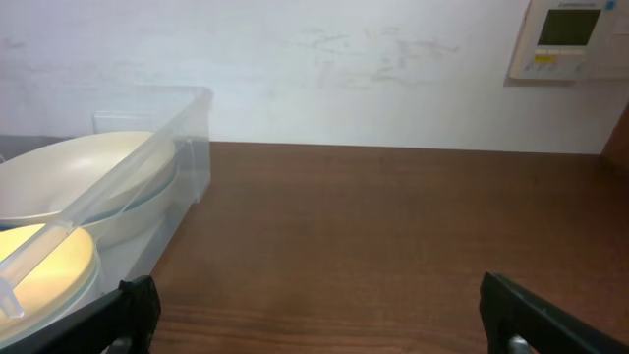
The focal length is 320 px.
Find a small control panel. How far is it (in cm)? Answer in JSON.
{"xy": [568, 36], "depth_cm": 49.5}
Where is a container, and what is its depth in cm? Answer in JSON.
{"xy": [187, 138], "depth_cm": 36.7}
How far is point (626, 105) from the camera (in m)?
0.556
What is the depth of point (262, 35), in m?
0.533
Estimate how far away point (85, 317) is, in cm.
7.0
